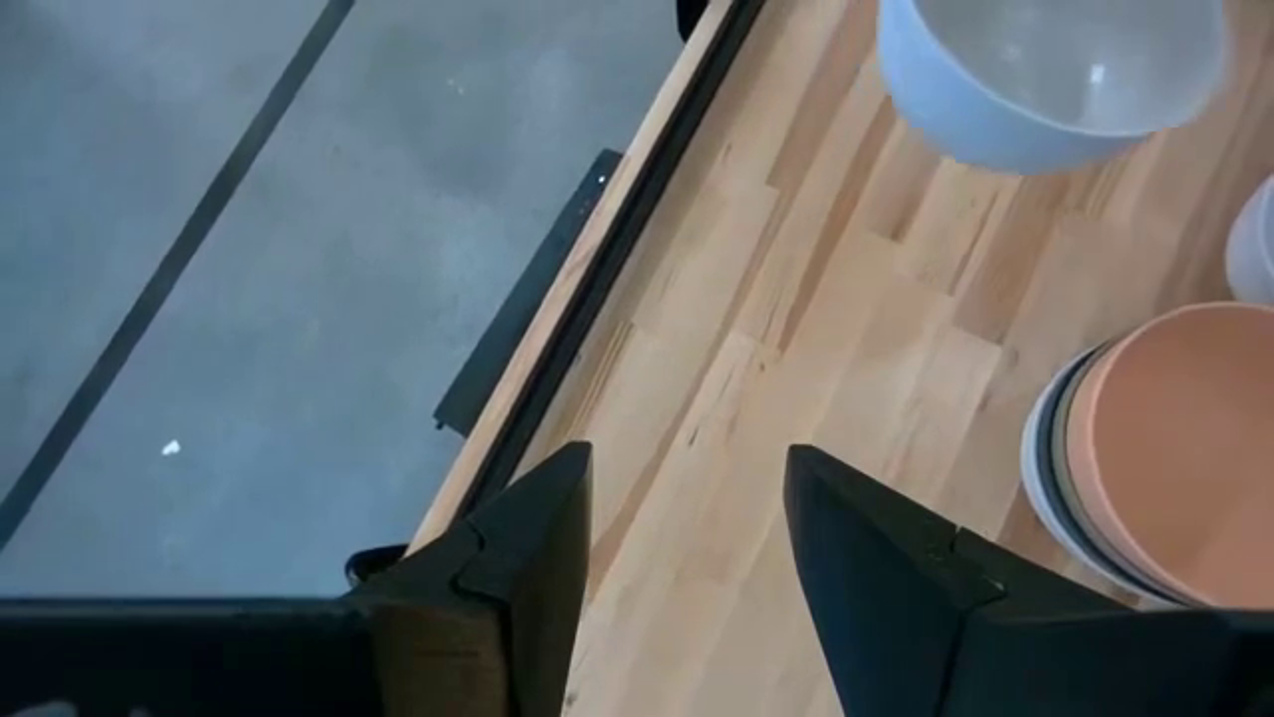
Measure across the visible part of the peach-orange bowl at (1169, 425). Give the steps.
True size ~ 13.2 cm
Opposite edges: (1170, 313), (1170, 586)
Size in pixels = 586 - 313 = 273 px
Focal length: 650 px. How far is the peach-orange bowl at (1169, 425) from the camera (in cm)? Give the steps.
Distance from the camera = focal length * true size / size in pixels = 650 * 13.2 / 273 = 31.4 cm
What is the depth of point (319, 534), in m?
1.38
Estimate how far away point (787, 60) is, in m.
0.53
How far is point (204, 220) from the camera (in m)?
1.60
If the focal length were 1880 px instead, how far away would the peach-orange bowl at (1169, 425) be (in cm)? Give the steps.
Distance from the camera = focal length * true size / size in pixels = 1880 * 13.2 / 273 = 90.9 cm
